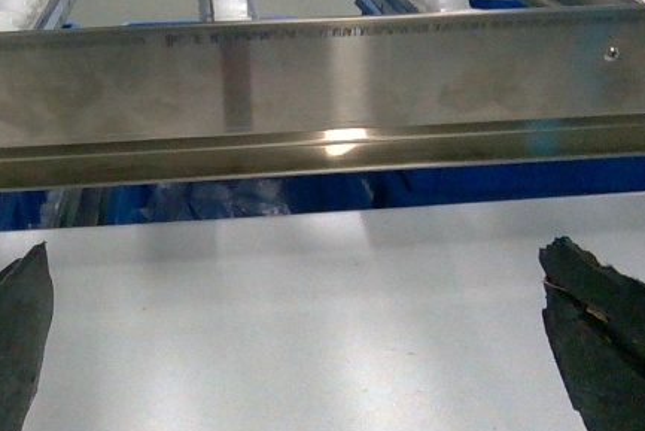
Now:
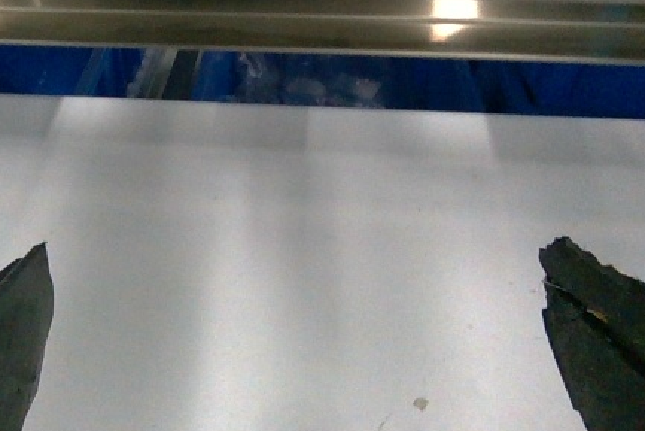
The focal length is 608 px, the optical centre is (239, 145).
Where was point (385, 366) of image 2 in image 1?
out of view
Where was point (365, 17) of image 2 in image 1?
[252, 148]
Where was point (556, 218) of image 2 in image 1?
[424, 290]
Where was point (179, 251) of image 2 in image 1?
[116, 360]
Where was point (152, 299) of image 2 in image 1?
[96, 406]
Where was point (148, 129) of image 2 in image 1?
[76, 253]
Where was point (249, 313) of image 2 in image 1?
[183, 407]
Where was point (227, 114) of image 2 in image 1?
[146, 232]
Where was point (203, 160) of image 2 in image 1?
[129, 276]
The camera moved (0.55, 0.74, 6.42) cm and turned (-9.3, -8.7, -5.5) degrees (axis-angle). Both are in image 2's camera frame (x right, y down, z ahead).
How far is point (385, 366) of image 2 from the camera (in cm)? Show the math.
Same point in image 1: out of view, so can't triangulate
Estimated depth ≈ 26.5 cm
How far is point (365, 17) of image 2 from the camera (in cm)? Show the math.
Same point in image 1: (252, 148)
Lens distortion: small
With the camera's turn undone = (252, 148) rotated by (9.3, 8.7, 5.5) degrees = (351, 54)
Parallax in y = 54 − 17 = 37 px
Pixels from centre = 54 − 145 = -91 px
Depth = (focal length × move down − pixels from centre × move ahead) / parallax = (608 × 0.74 − (-91) × 6.42) / 37 = (449.92 − (-584.22)) / 37 = 1034.14 / 37 = 27.9 cm
